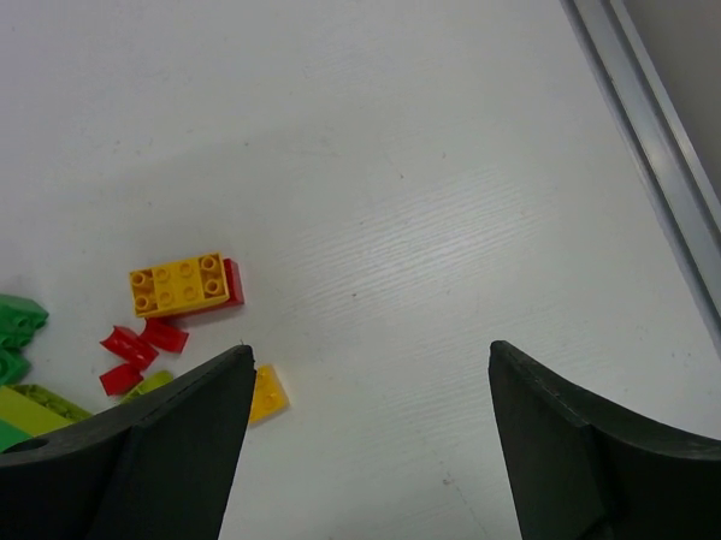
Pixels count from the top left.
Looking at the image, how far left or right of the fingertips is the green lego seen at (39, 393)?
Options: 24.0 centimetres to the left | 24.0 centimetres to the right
24.0 centimetres to the left

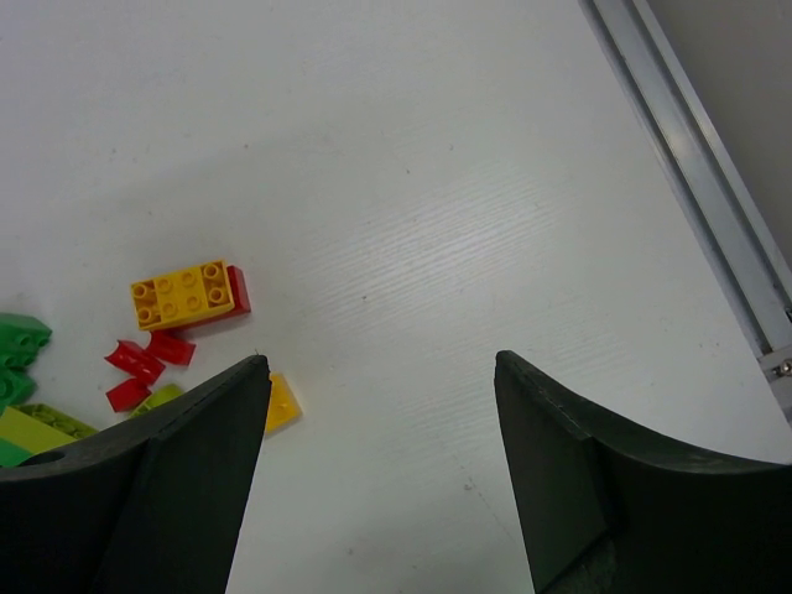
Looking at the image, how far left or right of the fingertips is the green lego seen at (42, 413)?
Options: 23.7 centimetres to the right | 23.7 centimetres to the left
23.7 centimetres to the left

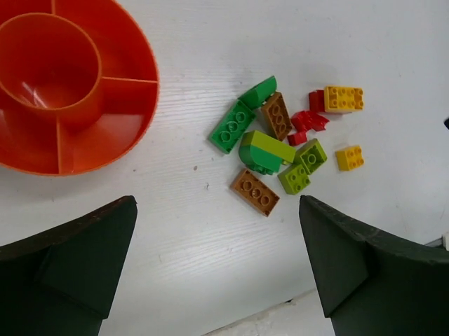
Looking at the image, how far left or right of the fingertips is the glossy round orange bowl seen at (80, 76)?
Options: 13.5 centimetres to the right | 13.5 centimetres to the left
13.5 centimetres to the left

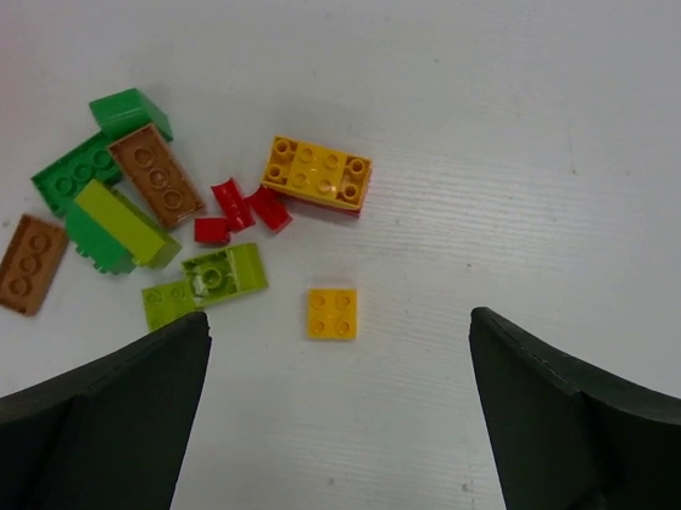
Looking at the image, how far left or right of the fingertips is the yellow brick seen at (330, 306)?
1.0 centimetres to the left

